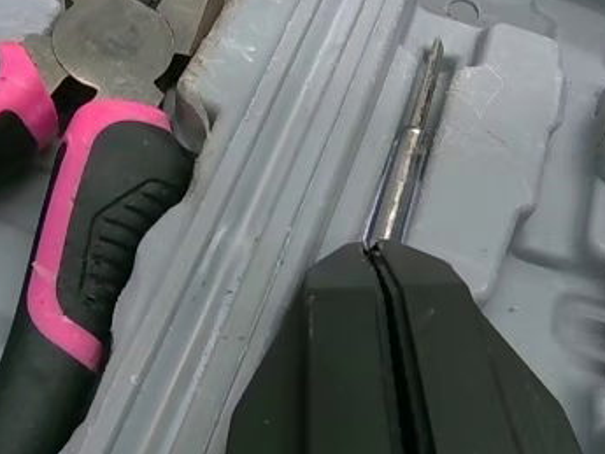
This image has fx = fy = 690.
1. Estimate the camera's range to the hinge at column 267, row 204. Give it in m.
It's about 0.112 m away.
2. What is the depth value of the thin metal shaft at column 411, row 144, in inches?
It's roughly 4.9 in from the lens.
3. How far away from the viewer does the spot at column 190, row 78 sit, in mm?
It's 122 mm away.
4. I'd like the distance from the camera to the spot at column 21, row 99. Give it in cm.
The spot at column 21, row 99 sits about 11.1 cm away.
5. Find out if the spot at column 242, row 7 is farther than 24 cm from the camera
no
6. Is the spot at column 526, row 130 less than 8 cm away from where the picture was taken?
no
